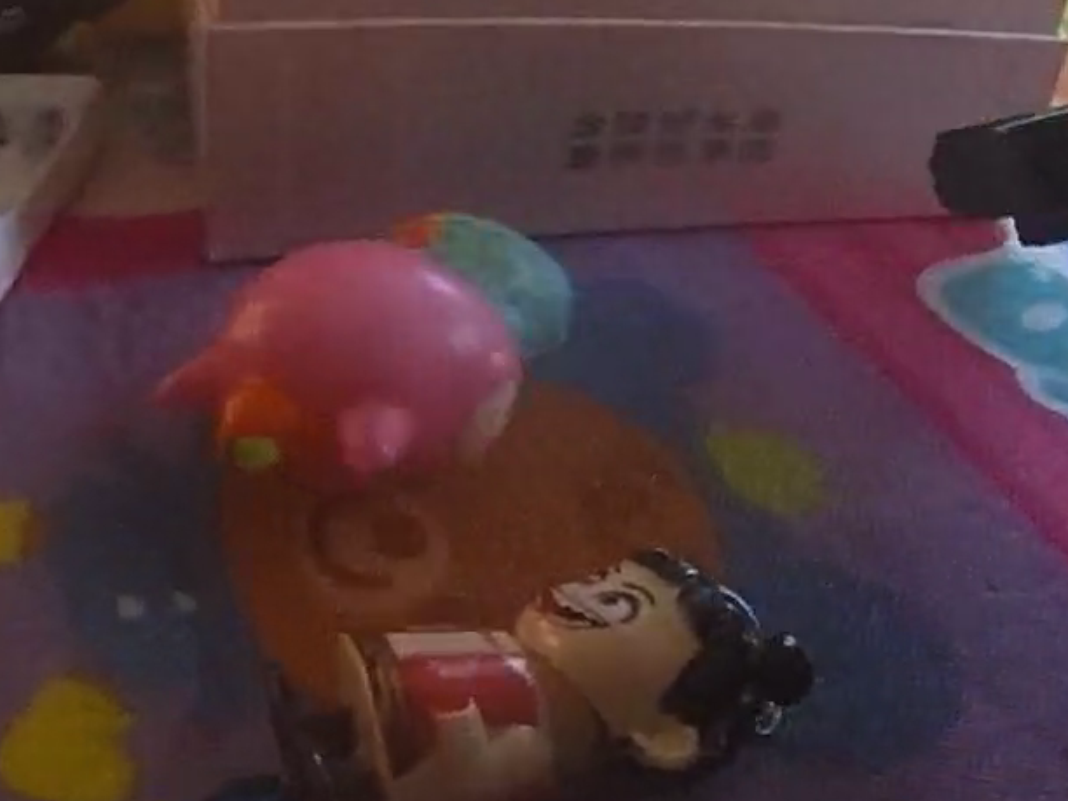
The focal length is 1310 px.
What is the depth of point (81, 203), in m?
0.258
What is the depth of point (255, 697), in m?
0.171
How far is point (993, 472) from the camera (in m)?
0.240
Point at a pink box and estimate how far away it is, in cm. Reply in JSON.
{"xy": [548, 0], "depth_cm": 23.9}
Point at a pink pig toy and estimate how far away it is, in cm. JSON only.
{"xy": [355, 370], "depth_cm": 18.3}
